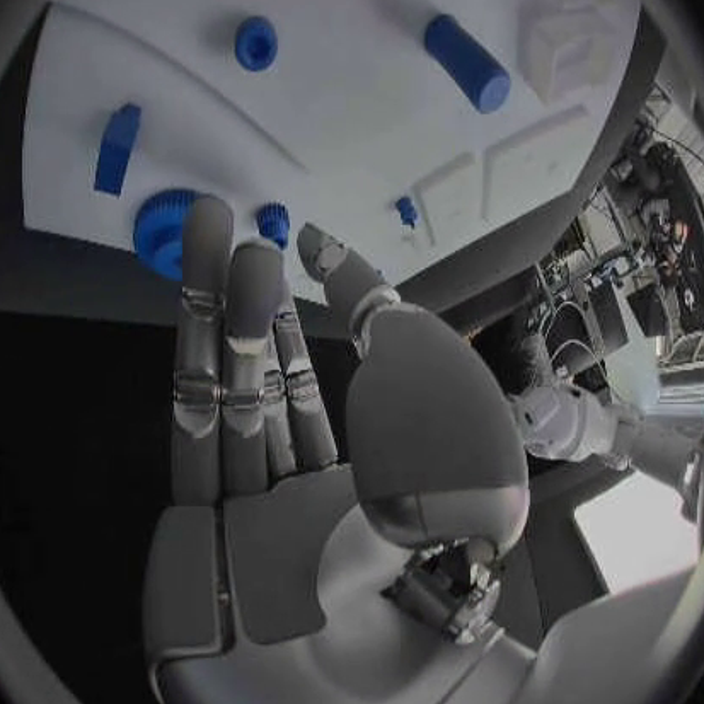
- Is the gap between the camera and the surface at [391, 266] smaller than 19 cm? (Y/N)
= N
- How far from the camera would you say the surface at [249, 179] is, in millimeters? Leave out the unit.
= 107
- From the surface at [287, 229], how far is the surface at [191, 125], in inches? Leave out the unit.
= 2.9
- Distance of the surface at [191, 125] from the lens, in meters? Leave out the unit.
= 0.067
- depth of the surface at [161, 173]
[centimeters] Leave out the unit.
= 7.7
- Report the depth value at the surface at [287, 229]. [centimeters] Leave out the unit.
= 12.9
